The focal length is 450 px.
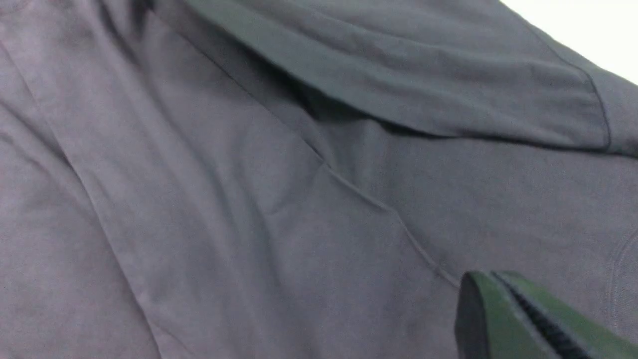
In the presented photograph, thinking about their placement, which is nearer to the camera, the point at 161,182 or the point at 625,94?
the point at 161,182

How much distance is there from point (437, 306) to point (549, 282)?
0.081 m

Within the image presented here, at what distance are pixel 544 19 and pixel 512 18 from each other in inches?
1.23

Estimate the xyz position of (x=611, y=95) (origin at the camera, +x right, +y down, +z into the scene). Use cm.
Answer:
(24.1, -7.8, 38.5)

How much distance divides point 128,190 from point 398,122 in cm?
20.5

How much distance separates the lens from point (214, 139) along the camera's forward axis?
0.338 meters

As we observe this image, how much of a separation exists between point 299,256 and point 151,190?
113mm

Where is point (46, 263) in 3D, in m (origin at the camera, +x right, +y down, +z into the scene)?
(-0.180, 0.048, 0.290)

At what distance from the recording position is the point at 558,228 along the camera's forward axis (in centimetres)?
33.1

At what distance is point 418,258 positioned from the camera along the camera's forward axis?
12.37 inches

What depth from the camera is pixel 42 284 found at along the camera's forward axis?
0.284 metres

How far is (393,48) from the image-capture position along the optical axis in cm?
38.5

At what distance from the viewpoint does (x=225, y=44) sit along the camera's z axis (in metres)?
0.368

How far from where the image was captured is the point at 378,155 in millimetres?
344

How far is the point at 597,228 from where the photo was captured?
1.095 ft

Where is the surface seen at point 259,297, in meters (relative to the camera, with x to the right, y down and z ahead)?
(-0.044, 0.071, 0.291)

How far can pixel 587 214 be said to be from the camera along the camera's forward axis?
0.338m

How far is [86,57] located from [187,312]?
22.0 centimetres

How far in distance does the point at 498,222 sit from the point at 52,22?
1.260 feet

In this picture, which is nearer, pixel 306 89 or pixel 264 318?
pixel 264 318
